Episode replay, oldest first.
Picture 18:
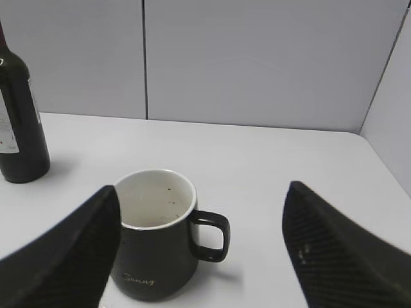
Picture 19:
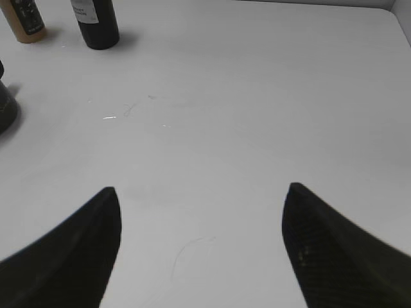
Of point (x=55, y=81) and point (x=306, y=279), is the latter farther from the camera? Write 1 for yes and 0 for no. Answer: 0
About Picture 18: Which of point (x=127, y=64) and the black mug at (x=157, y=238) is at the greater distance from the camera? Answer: point (x=127, y=64)
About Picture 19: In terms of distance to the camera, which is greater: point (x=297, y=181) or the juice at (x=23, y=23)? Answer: juice at (x=23, y=23)
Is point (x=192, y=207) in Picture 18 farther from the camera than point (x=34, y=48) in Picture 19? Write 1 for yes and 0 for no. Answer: 0
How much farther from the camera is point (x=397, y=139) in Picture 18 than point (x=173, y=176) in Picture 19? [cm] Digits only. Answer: 9.6
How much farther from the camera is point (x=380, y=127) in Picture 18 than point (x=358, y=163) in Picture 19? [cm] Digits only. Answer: 12.9
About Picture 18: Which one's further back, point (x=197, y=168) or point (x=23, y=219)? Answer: point (x=197, y=168)
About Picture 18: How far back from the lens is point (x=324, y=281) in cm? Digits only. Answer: 9.0
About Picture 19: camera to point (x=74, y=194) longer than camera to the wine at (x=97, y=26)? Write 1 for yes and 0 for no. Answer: 0
